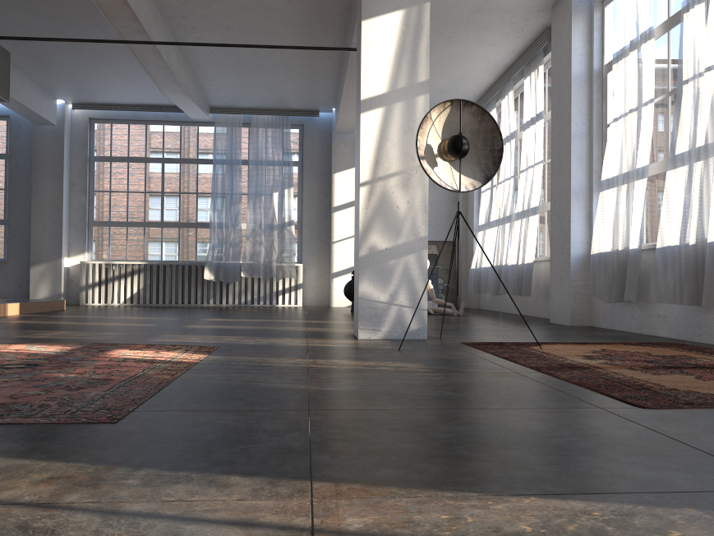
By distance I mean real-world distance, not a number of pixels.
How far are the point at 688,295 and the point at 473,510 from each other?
4881 millimetres

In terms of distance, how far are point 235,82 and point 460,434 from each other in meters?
11.5

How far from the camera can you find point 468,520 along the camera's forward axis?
1.42 metres

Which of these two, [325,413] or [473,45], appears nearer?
[325,413]

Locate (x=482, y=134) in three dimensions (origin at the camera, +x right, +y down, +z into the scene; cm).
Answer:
(101, -107, 580)

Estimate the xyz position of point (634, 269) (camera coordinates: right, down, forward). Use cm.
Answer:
(265, 1, 688)

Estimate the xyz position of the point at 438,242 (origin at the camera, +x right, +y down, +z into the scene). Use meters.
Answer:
(1.70, -0.52, 15.18)

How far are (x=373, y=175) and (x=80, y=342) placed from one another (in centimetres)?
267

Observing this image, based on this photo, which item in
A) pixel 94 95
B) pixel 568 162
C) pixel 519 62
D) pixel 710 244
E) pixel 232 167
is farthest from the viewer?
pixel 232 167

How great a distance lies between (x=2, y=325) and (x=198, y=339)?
2861 mm

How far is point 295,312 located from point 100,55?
197 inches

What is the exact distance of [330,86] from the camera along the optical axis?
42.6 feet

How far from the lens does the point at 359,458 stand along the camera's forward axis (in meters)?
1.93

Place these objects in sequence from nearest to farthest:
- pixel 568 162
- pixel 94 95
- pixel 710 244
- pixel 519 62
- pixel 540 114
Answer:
pixel 710 244 → pixel 568 162 → pixel 540 114 → pixel 519 62 → pixel 94 95

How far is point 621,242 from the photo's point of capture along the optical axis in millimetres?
7251

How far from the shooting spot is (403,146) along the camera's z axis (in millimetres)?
6169

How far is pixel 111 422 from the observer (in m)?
2.39

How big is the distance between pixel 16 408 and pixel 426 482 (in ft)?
5.50

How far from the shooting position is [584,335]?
673 cm

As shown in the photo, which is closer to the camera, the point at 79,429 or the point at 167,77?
the point at 79,429

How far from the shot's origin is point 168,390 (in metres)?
3.11

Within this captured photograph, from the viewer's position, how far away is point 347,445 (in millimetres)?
2076

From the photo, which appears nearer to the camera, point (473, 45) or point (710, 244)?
point (710, 244)
